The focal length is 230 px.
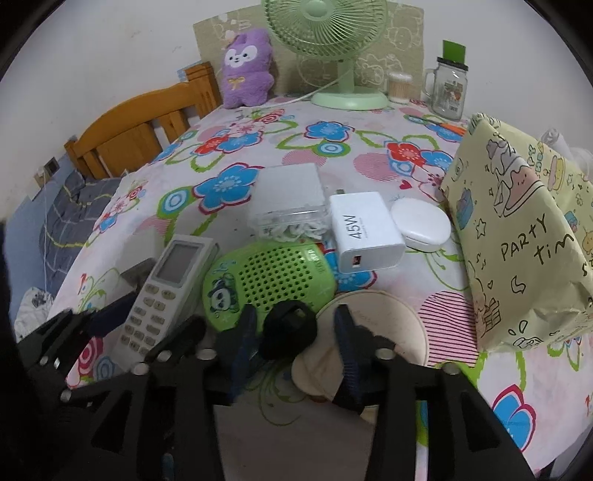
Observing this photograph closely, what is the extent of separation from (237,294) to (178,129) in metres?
0.706

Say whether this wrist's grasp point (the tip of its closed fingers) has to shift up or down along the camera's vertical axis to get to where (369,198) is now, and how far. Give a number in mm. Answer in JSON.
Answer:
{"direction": "up", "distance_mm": 78}

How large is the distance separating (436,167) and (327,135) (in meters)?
0.155

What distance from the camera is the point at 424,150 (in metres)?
0.254

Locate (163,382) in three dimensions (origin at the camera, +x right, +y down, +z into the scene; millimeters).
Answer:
(-47, 46, 62)

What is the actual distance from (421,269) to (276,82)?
23.26 inches

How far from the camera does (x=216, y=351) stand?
7.9 centimetres

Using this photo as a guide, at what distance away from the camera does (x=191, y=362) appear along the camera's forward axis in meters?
0.069

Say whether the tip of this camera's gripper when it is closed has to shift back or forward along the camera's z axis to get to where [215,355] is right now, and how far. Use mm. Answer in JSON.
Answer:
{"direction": "back", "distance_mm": 55}

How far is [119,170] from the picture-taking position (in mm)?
732

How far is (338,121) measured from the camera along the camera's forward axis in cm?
32.8

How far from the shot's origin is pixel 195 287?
15.1 cm

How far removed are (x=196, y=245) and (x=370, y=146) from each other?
0.790 feet

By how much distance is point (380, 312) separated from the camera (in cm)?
12.7

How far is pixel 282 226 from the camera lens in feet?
0.520

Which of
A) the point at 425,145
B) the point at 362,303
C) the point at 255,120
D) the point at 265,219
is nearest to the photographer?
the point at 362,303

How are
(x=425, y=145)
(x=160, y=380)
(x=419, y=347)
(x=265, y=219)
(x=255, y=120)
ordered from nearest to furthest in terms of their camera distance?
(x=160, y=380), (x=419, y=347), (x=265, y=219), (x=425, y=145), (x=255, y=120)

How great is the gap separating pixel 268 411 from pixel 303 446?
29mm

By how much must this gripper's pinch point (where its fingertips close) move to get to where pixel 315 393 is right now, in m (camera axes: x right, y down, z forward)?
(0.010, 0.038, -0.024)

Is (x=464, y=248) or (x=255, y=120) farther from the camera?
(x=255, y=120)

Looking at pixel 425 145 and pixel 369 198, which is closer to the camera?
pixel 369 198

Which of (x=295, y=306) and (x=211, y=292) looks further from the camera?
(x=211, y=292)

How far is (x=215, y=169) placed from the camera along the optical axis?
271 millimetres

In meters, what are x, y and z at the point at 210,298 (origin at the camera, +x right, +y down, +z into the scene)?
(-0.058, 0.031, 0.148)

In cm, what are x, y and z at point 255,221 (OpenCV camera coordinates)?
(-2.8, -2.2, 15.6)

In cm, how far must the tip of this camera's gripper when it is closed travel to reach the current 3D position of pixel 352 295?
3.6

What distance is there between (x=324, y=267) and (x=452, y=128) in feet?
1.323
